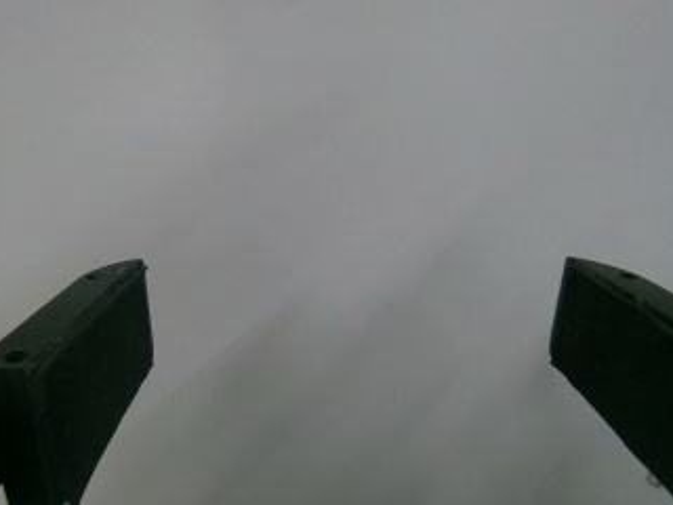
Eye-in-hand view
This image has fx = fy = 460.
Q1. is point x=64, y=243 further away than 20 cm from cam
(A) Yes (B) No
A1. (B) No

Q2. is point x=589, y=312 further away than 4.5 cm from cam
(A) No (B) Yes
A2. (B) Yes

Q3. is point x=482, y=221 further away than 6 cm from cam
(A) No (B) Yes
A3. (B) Yes

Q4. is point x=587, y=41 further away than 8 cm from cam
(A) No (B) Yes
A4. (B) Yes

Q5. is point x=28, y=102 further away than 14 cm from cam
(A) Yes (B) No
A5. (A) Yes

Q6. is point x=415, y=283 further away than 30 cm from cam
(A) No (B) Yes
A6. (A) No

